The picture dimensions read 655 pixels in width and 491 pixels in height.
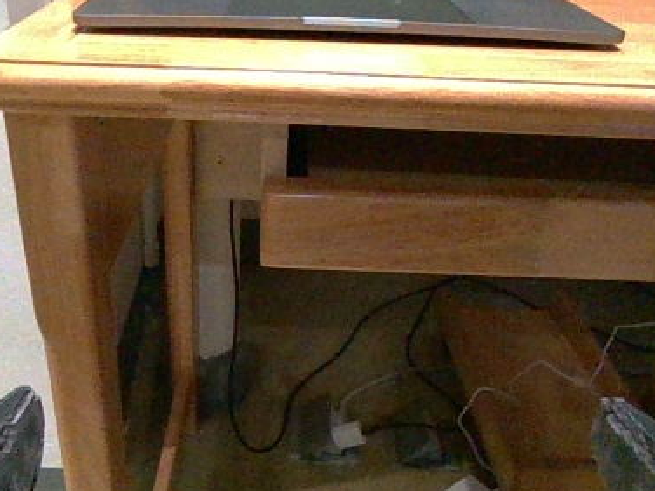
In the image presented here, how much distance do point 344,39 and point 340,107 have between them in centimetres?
7.0

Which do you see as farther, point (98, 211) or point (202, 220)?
point (202, 220)

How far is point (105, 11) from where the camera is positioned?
372 millimetres

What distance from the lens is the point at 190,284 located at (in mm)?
949

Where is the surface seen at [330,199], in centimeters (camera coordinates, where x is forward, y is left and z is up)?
(36.1, -0.1, 2.3)

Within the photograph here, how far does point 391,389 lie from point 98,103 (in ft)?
3.298

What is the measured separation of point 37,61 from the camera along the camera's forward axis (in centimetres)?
32.3

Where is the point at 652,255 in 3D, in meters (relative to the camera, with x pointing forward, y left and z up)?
(0.389, -0.172, -0.006)

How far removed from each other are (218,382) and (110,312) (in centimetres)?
71.3

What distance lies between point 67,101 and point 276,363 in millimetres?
1001

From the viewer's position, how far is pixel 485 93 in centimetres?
33.4

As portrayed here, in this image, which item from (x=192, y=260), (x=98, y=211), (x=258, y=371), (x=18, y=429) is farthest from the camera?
(x=258, y=371)

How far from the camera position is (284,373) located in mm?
1262

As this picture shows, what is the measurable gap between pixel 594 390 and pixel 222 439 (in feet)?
2.014

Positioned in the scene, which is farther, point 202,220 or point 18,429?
point 202,220

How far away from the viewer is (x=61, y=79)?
320 mm

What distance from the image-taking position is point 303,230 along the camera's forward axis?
1.205ft

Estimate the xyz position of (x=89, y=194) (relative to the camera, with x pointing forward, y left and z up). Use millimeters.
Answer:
(381, 134, 29)

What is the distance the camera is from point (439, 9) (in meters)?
0.422

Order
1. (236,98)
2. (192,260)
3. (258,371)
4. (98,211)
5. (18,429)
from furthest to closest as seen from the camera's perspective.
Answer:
(258,371), (192,260), (98,211), (236,98), (18,429)

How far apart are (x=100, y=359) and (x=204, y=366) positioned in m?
0.691

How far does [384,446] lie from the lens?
1.132m

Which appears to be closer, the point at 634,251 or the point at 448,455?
the point at 634,251
